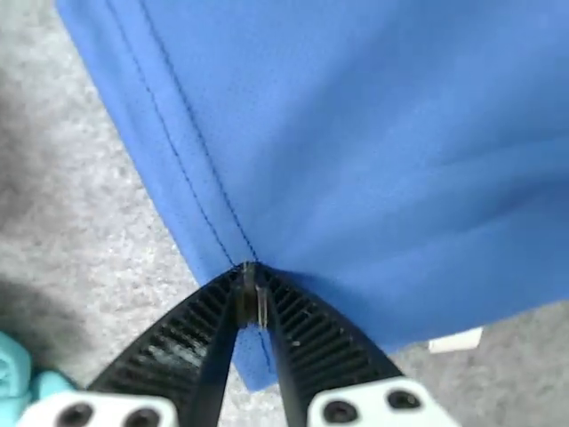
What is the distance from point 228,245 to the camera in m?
0.115

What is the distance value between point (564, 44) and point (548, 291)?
6.8 centimetres

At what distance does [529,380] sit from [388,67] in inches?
4.66

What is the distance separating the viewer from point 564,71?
99 mm

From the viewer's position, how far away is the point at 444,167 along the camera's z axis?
0.360 feet

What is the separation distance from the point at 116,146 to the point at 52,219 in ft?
0.098

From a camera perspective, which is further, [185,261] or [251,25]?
[185,261]

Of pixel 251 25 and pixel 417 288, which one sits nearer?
pixel 251 25

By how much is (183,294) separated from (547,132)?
111mm

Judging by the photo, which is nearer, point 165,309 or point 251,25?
point 251,25

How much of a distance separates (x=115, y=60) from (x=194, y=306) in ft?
0.207

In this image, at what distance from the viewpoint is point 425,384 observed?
140 millimetres

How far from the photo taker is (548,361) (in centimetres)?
13.6

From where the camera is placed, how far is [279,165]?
0.347ft

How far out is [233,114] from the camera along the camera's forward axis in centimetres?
10.1

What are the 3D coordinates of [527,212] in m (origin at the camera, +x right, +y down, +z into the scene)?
(0.071, 0.001, 0.114)

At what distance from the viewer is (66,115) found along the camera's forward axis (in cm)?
10.5

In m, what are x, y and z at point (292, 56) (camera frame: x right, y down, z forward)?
(0.004, -0.036, 0.096)

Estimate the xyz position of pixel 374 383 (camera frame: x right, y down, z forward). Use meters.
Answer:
(0.019, 0.034, 0.078)

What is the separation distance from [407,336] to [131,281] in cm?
8.6

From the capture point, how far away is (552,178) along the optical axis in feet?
0.358
